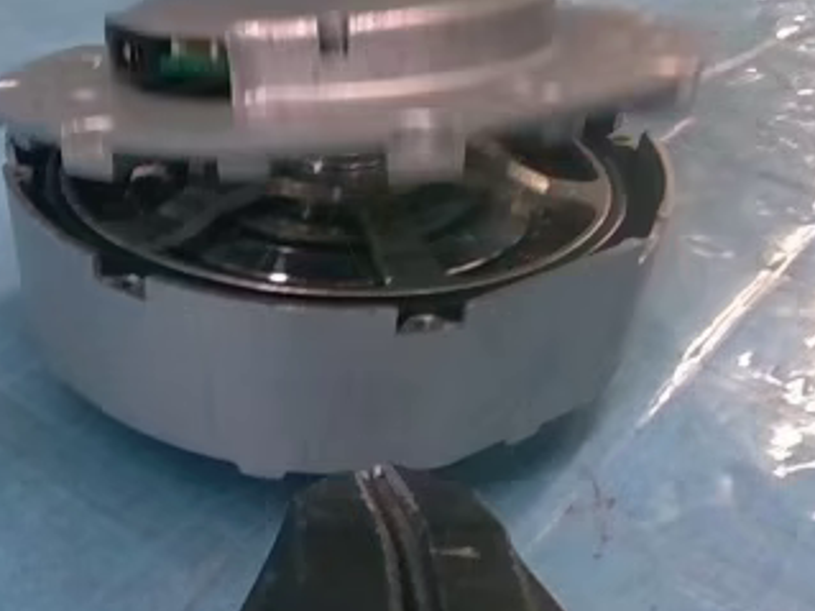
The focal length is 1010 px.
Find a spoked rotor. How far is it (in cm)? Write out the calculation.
Location: (320, 231)
Edge pixels: (17, 241), (662, 199)
Apparent span = sqrt((662 - 17)^2 + (241 - 199)^2) = 646 px
Real span ≈ 8.5 cm
Distance = focal length * real span / apparent span = 1010 * 8.5 / 646 = 13.3 cm
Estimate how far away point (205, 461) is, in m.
0.14
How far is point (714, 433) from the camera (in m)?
0.15
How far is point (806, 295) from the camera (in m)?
0.18
